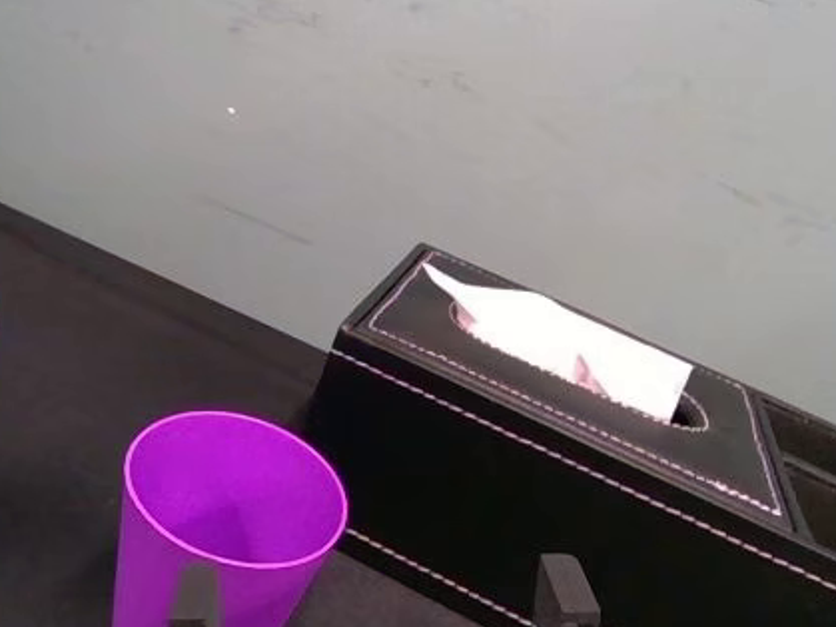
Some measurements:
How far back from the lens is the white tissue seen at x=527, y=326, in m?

0.330 metres

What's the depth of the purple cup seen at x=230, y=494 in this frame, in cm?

25.7 centimetres

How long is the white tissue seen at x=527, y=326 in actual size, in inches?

4.1 inches

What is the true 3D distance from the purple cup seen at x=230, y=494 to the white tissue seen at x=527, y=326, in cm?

14.7 centimetres

